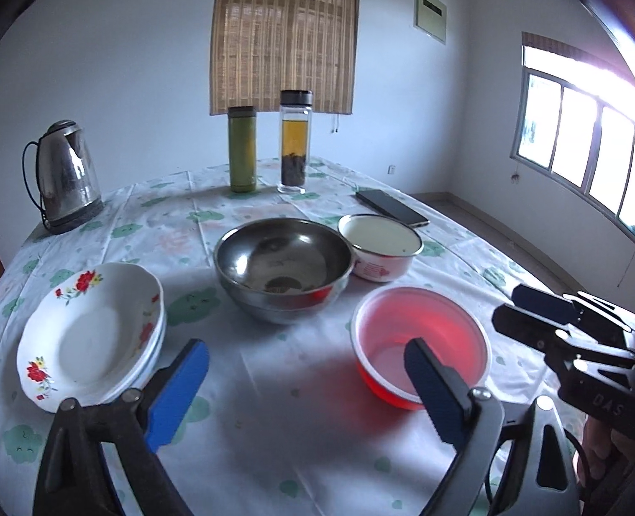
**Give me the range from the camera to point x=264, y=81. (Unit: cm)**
153.5 centimetres

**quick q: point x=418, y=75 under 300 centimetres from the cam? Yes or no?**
Yes

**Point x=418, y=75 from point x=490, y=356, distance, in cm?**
286.2 centimetres

